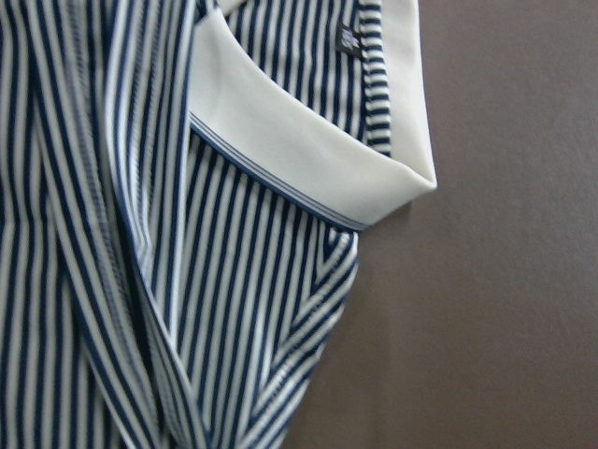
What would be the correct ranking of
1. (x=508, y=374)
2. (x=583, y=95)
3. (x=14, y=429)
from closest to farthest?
(x=14, y=429), (x=508, y=374), (x=583, y=95)

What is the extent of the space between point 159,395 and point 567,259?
20.7cm

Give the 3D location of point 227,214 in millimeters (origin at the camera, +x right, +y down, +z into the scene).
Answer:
(-33, -4, 195)

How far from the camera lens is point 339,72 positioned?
209mm

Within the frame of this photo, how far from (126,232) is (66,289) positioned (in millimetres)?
34

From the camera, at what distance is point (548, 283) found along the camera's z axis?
219 millimetres

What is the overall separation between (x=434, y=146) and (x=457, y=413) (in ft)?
0.426

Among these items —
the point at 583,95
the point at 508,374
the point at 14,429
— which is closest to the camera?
the point at 14,429

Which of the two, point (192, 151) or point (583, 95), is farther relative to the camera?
point (583, 95)

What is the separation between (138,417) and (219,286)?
0.201 ft

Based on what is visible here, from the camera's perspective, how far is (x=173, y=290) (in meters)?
0.184

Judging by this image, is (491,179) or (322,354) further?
(491,179)

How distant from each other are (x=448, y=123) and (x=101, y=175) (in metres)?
0.166

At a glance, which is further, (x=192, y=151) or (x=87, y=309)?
(x=192, y=151)

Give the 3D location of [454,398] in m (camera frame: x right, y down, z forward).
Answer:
(0.073, 0.083, 0.205)

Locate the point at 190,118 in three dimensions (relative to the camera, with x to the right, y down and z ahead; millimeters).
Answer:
(-49, -47, 193)

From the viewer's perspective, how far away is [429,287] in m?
0.210

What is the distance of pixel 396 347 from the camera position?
20.4cm

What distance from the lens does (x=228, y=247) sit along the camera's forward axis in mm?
194

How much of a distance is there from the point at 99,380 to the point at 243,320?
62 millimetres

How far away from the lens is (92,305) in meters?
0.177

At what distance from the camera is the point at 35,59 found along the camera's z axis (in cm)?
18.4

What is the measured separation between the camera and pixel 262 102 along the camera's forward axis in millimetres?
200
